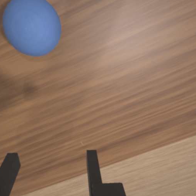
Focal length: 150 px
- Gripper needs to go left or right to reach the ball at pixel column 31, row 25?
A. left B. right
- A. left
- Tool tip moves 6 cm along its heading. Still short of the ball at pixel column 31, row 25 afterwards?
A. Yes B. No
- A. Yes
